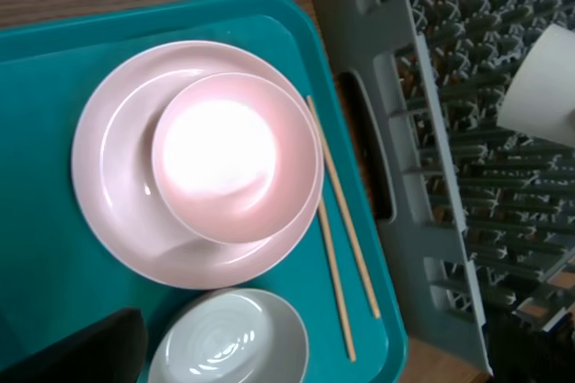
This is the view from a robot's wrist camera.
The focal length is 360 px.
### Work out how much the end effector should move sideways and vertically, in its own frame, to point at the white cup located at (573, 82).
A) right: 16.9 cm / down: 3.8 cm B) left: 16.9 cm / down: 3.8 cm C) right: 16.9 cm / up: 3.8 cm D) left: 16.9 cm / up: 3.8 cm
C) right: 16.9 cm / up: 3.8 cm

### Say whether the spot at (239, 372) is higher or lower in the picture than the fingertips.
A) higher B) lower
B) lower

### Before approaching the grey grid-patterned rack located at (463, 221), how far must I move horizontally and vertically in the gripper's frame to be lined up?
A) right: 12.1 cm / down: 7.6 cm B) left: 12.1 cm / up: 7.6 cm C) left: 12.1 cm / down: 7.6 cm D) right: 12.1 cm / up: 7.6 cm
A) right: 12.1 cm / down: 7.6 cm

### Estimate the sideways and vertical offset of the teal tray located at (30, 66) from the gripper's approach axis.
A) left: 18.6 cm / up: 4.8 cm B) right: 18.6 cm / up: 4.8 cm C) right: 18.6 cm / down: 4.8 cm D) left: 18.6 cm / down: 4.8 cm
A) left: 18.6 cm / up: 4.8 cm

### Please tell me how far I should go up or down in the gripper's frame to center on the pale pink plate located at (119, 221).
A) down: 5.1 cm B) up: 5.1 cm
A) down: 5.1 cm

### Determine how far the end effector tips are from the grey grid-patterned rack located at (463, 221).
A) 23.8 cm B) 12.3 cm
A) 23.8 cm

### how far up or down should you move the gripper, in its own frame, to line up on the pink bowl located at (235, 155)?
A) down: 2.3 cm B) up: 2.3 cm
A) down: 2.3 cm

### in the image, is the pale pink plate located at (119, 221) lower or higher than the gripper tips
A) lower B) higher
B) higher

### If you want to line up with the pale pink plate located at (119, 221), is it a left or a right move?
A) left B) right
A) left

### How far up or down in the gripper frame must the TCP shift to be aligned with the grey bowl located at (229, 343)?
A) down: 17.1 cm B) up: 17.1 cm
A) down: 17.1 cm

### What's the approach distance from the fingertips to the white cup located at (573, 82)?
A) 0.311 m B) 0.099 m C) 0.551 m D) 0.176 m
D) 0.176 m

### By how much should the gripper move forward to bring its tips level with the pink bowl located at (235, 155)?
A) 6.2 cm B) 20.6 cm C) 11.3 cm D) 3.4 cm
B) 20.6 cm

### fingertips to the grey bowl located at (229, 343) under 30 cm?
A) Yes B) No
A) Yes

